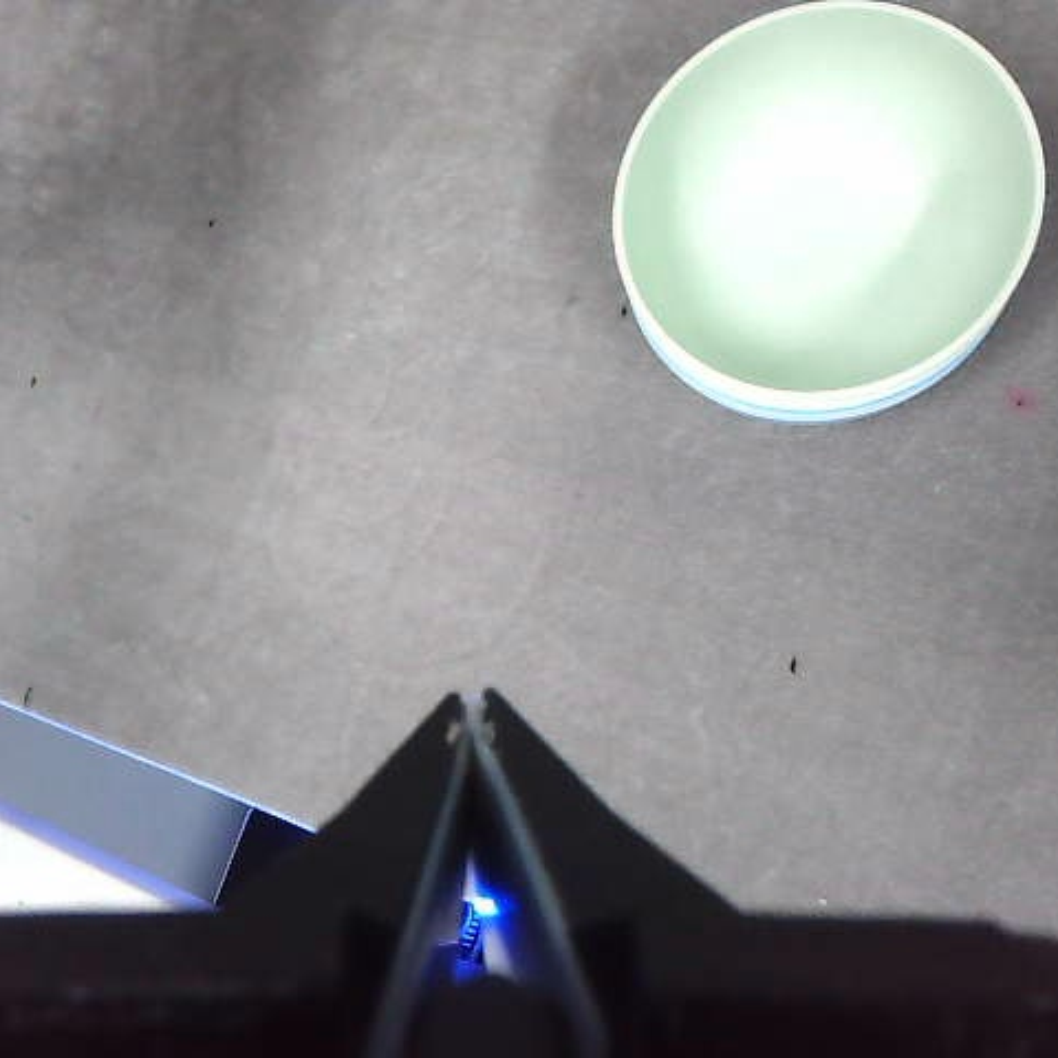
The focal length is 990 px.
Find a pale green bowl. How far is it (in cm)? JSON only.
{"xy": [832, 192], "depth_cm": 40.8}
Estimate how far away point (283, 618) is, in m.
0.447
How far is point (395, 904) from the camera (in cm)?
8.0
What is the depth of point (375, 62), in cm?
48.6
